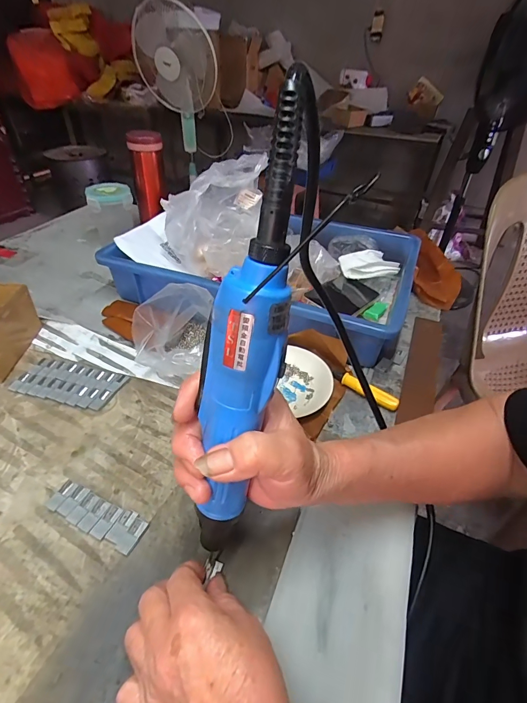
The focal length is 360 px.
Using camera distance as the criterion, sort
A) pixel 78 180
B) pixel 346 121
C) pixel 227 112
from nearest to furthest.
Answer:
1. pixel 346 121
2. pixel 227 112
3. pixel 78 180

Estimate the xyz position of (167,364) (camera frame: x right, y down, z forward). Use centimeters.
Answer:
(-10.6, 1.4, 40.1)

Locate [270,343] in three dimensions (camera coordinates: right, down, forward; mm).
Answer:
(3, -4, 174)

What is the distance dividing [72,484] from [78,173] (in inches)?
102.90

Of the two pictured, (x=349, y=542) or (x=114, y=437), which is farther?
(x=114, y=437)

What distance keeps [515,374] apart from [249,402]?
0.92 metres

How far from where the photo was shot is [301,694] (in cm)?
23.5

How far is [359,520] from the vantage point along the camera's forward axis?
1.021 ft

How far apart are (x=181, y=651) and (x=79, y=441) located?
24.2 cm

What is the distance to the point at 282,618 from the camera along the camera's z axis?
0.870ft

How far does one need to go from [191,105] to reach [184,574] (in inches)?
91.30

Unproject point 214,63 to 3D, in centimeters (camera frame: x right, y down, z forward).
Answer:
(-25.6, -150.3, 190.7)

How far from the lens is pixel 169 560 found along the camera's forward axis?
0.30 meters

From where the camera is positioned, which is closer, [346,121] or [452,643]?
[452,643]

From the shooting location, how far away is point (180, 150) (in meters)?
2.29

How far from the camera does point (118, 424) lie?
1.317ft

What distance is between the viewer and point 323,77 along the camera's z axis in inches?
80.91

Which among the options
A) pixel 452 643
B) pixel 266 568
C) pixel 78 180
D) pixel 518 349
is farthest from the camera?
pixel 78 180

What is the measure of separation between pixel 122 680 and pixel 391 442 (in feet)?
0.81

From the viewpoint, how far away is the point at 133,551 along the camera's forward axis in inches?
11.93

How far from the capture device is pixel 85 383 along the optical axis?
1.439 ft

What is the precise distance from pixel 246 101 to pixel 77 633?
8.996ft

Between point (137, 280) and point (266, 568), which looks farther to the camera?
point (137, 280)
